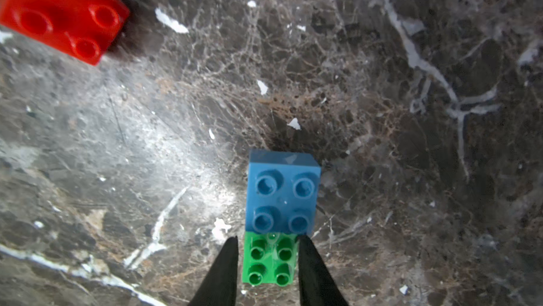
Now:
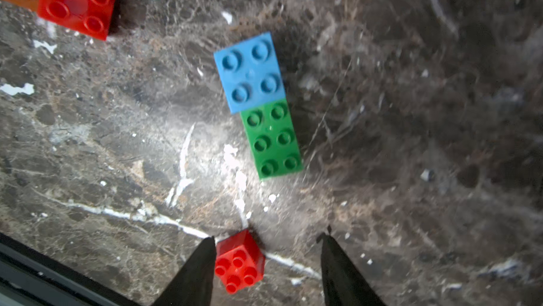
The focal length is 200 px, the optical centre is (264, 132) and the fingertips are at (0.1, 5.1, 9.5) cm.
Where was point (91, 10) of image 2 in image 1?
[88, 30]
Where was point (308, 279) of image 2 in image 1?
out of view
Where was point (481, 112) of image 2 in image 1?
[464, 248]
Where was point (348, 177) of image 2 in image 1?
[336, 278]
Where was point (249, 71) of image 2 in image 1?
[282, 197]
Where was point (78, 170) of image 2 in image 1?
[2, 201]
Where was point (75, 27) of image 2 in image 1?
[57, 46]
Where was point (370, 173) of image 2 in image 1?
[357, 278]
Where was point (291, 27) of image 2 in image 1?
[327, 122]
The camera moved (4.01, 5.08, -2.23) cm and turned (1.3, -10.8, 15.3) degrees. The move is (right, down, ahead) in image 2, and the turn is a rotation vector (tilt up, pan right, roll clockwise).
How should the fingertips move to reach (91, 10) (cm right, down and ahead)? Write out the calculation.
Same point in image 1: (88, 30)
Lens distortion: small
Without the rotation = (88, 30) rotated by (-1.3, 10.8, -15.3) degrees = (131, 87)
Parallax in y = 87 - 10 = 77 px
Pixels from centre = 87 - 132 = -45 px
Depth = (focal length * move down - pixels from centre * move ahead) / parallax = (200 * 5.08 - (-45) * (-2.23)) / 77 = (1016 - 100.35) / 77 = 915.65 / 77 = 11.9 cm
Right of the camera ~ -10.3 cm
Down from the camera ~ -6.8 cm
Offset = (right, down, depth) - fingertips = (-10.3, -6.8, 11.9) - (0.1, 5.1, 9.5) = (-10.4, -11.9, 2.4) cm
Would closing now pinch that exact spot? no
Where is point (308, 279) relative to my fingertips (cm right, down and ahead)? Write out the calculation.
Same point in image 1: out of view, so can't triangulate
Depth by eye ~ 17.4 cm
Right of the camera ~ 3.8 cm
Down from the camera ~ 11.9 cm
Offset = (right, down, depth) - fingertips = (3.8, 11.9, 17.4) - (0.1, 5.1, 9.5) = (3.7, 6.8, 7.9) cm
Would closing now pinch that exact spot? no
